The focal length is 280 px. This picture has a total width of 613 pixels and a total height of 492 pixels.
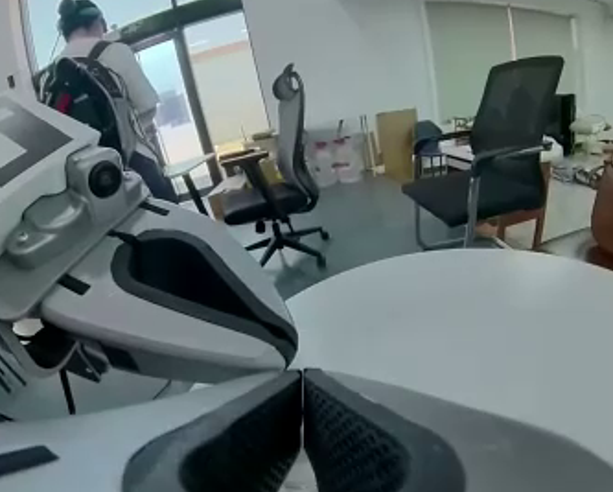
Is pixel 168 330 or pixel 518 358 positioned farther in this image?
pixel 518 358

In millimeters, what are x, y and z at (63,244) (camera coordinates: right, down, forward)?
(-106, 0, 98)

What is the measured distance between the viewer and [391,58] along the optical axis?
316.8 centimetres

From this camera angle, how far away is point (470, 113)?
356.2 cm

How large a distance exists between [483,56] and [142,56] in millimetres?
4972

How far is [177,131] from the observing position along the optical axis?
362.9cm

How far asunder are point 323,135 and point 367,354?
10.588 feet

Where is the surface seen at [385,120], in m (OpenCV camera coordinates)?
(1.073, -1.683, 3.463)

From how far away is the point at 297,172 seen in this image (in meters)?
1.50

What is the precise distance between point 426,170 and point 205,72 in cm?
330.5

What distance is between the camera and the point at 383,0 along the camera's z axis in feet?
9.26

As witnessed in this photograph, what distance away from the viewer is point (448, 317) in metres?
0.25

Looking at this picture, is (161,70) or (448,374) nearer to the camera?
(448,374)

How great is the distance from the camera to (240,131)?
367.1 cm

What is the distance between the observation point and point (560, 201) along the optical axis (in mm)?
2275

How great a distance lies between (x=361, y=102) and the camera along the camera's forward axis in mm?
3389

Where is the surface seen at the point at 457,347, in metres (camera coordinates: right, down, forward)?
(0.133, 0.090, 0.221)

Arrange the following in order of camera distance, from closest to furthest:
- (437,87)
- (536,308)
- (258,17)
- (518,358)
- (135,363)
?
(135,363)
(518,358)
(536,308)
(258,17)
(437,87)

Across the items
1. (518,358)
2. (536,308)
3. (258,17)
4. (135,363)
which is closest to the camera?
(135,363)

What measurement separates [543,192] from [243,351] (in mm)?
1294

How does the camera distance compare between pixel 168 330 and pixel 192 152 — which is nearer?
pixel 168 330

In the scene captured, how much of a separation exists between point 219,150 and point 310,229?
2556 mm

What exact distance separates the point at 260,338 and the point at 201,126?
4.17 meters
